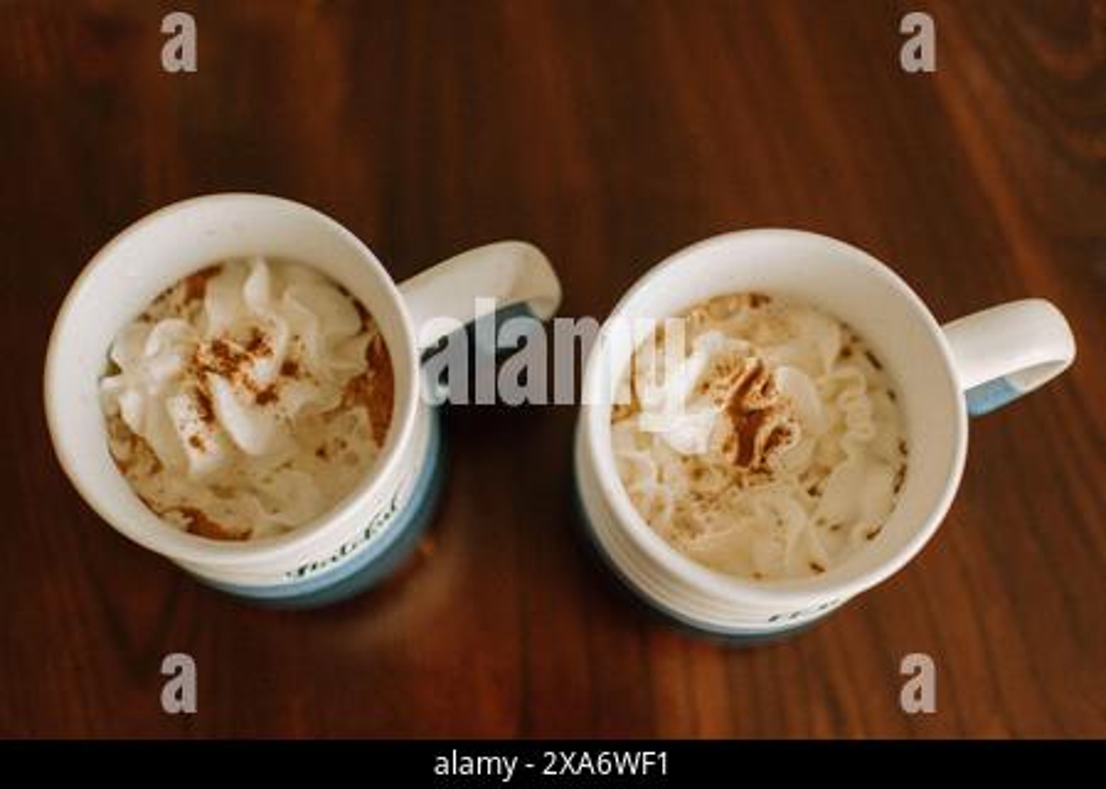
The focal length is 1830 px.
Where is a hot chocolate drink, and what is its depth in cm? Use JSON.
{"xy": [247, 400], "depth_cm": 44.5}
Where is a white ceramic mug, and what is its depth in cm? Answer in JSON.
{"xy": [400, 324], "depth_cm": 42.5}
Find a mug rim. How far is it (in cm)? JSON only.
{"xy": [720, 578], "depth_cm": 40.7}
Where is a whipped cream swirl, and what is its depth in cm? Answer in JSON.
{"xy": [759, 437], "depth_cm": 44.4}
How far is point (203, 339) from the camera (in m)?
0.453
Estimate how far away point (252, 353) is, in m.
0.447
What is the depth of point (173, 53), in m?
0.524
